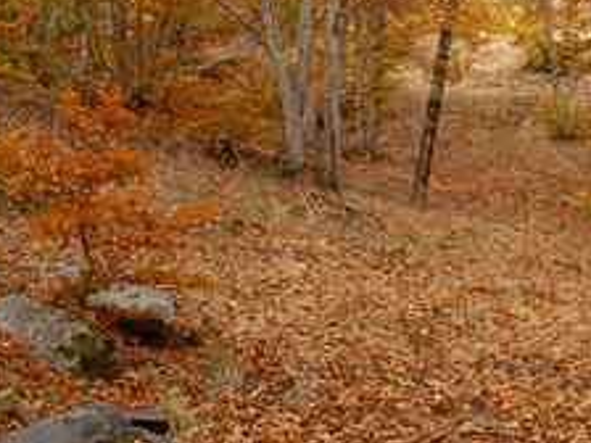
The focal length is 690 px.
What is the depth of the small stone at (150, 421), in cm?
443.8
